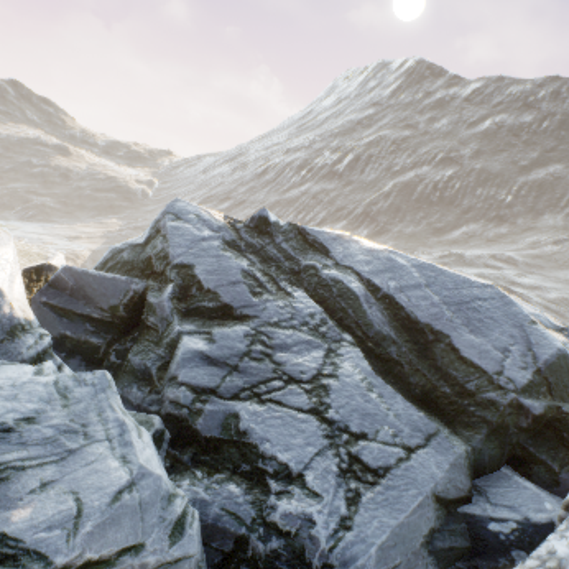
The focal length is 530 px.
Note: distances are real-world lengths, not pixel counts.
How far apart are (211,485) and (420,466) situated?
12.7 feet

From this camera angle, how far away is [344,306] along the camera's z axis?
13.8m

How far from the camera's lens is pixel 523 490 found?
36.9 ft

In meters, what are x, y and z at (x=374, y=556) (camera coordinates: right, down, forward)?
(1.42, 4.38, 8.29)

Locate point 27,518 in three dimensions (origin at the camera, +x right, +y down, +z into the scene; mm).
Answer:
(-3329, 3039, 6517)

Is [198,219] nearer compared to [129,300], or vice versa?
[129,300]

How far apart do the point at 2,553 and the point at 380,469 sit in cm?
625

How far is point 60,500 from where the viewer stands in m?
6.87

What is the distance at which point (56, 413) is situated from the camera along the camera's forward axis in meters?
8.50

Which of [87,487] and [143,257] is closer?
[87,487]

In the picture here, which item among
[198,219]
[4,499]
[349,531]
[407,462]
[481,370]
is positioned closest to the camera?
[4,499]

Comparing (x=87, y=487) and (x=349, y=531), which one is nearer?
(x=87, y=487)

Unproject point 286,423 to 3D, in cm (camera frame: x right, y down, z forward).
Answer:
(3, 272, 1007)

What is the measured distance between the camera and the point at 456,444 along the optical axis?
413 inches

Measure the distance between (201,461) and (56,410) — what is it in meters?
2.89

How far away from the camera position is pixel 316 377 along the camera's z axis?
11221mm

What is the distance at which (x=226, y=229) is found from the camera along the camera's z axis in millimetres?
15468

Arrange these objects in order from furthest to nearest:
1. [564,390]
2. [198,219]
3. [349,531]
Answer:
1. [198,219]
2. [564,390]
3. [349,531]

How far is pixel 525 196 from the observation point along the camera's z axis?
75840mm

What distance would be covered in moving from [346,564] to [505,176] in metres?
80.2

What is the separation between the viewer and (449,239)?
72621 mm

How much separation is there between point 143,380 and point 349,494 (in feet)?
20.1

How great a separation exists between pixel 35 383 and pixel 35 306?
20.6ft
